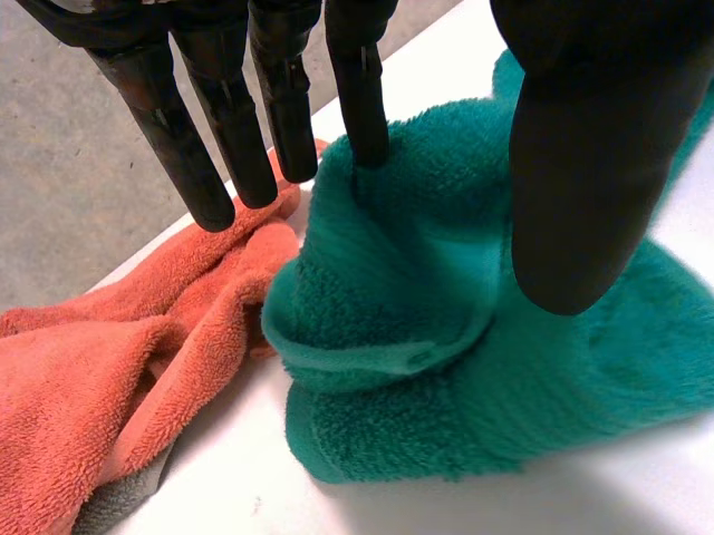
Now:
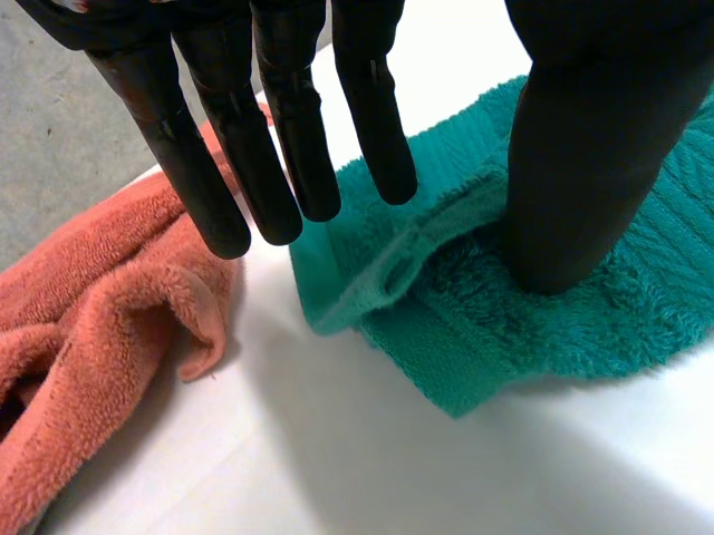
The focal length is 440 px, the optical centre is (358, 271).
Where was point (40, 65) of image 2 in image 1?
[125, 110]
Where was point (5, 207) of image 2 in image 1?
[96, 231]
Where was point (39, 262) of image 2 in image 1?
[147, 272]
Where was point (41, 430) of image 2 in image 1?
[176, 384]
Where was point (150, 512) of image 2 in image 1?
[248, 445]
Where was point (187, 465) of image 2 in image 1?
[272, 414]
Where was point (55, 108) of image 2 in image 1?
[136, 145]
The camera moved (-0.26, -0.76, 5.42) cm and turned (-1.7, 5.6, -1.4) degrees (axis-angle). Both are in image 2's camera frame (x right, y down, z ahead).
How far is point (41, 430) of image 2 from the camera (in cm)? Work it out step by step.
Match in image 1: (176, 384)
Lens distortion: small
Corrected for the turn = (176, 384) rotated by (1.7, -5.6, 1.4) degrees = (122, 370)
Shift in x = 122 - 41 = 81 px
Pixels from centre = 122 - 358 = -236 px
Depth = (focal length * move right - pixels from centre * move ahead) / shift = (440 * (-0.26) - (-236) * 5.42) / 81 = (-114.4 - (-1279.12)) / 81 = 1164.72 / 81 = 14.4 cm
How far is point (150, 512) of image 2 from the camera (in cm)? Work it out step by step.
Match in image 1: (248, 445)
Lens distortion: small
Corrected for the turn = (248, 445) rotated by (1.7, -5.6, 1.4) degrees = (198, 432)
Shift in y = 432 - 512 = -80 px
Pixels from centre = 432 - 271 = 161 px
Depth = (focal length * move down - pixels from centre * move ahead) / shift = (440 * (-0.76) - 161 * 5.42) / (-80) = (-334.4 - 872.62) / (-80) = -1207.02 / (-80) = 15.1 cm
